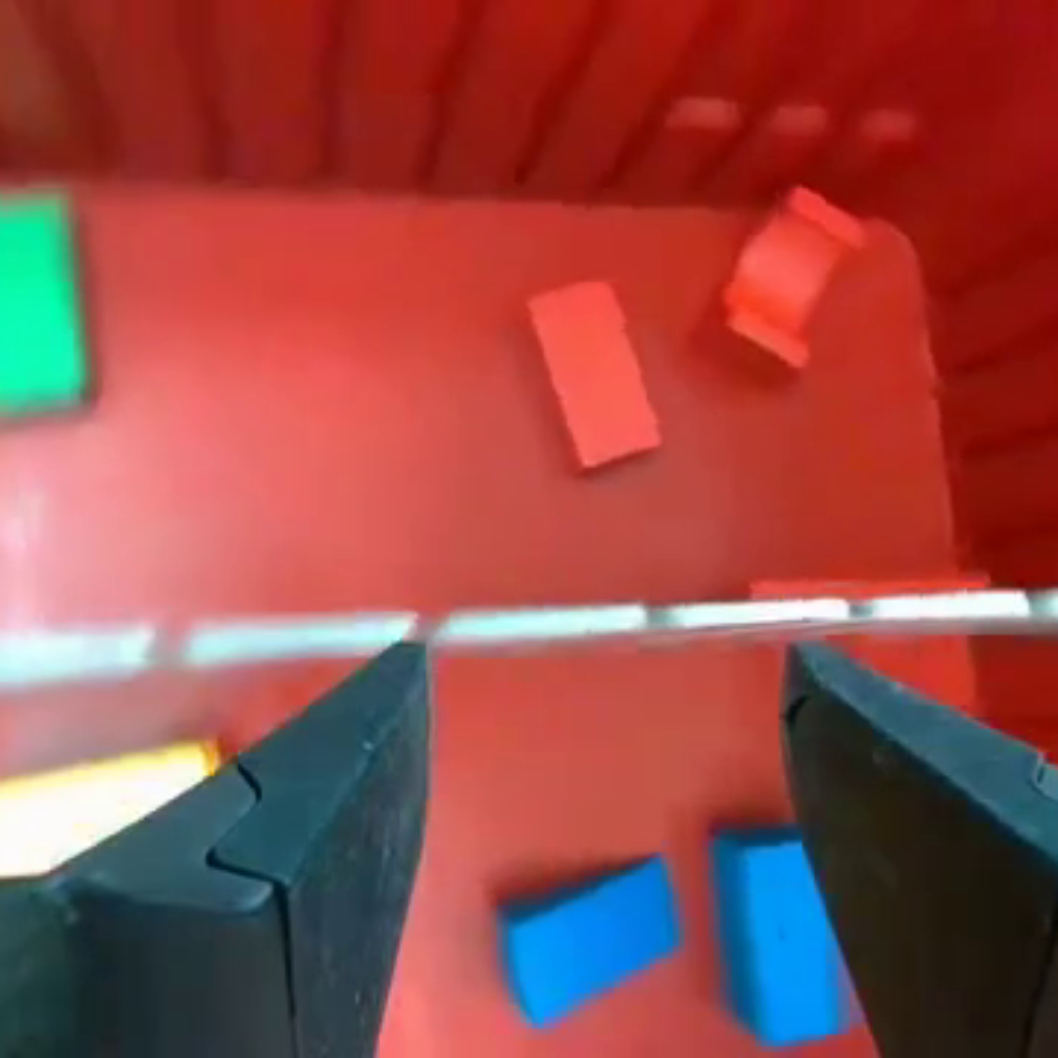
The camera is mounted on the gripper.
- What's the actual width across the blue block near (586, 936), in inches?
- ~1.4in
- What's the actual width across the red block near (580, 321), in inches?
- ~1.2in
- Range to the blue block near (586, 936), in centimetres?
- ~29.5cm
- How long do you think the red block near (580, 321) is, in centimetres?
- ~5.9cm
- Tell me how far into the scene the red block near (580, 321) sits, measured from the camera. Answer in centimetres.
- ~32.2cm
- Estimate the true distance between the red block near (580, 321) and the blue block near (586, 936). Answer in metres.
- ~0.197m
